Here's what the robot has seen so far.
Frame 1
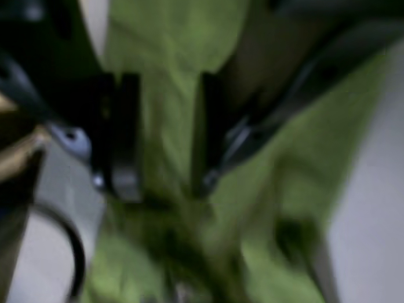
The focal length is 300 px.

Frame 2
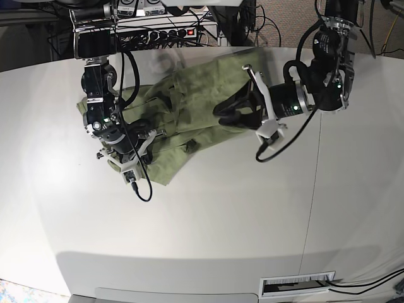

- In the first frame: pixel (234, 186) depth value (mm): 240
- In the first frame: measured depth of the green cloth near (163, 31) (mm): 203
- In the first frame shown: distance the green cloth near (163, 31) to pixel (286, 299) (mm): 236
